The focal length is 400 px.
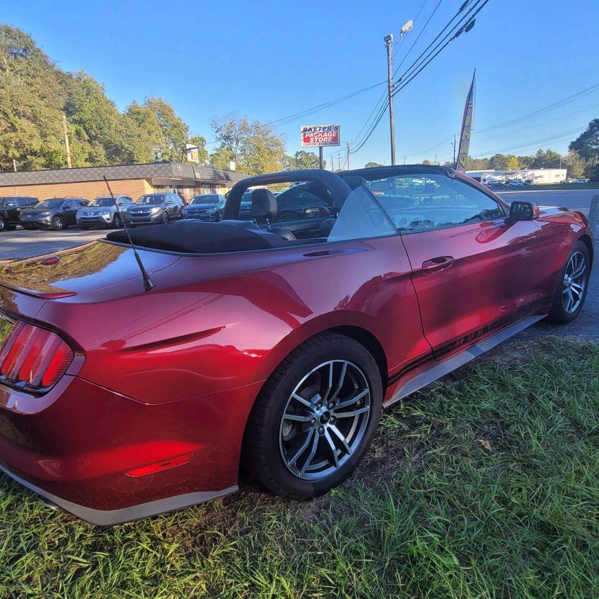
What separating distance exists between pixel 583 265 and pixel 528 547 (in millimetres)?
3228

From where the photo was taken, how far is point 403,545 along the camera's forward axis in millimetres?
1525

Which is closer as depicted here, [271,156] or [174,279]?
[174,279]

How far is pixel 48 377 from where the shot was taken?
1.31 meters

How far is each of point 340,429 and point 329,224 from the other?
112 cm

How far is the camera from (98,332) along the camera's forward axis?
129 cm

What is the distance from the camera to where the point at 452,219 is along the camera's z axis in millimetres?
2840

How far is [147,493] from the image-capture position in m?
1.42

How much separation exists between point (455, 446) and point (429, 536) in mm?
663

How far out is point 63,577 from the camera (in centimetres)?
147

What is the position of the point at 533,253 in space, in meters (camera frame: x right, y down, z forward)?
(1.78, -0.35, 3.08)

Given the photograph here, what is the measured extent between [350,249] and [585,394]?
1760mm

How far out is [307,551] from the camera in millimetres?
1537

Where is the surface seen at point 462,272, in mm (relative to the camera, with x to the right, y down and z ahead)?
(985, -160, 2441)

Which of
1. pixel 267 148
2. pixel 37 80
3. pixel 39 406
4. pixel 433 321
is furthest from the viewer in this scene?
pixel 267 148

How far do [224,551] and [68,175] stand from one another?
120 feet

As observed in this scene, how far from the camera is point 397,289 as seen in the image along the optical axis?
6.80 feet

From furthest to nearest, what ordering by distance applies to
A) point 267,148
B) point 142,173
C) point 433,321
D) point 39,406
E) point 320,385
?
point 267,148, point 142,173, point 433,321, point 320,385, point 39,406

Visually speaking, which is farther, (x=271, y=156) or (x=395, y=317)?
(x=271, y=156)

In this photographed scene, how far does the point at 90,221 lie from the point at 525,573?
20.3 m

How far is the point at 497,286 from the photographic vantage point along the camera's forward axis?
2754 millimetres

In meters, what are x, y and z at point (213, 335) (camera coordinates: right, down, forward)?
(-0.31, 0.13, 1.43)

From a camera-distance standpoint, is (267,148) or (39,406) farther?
(267,148)
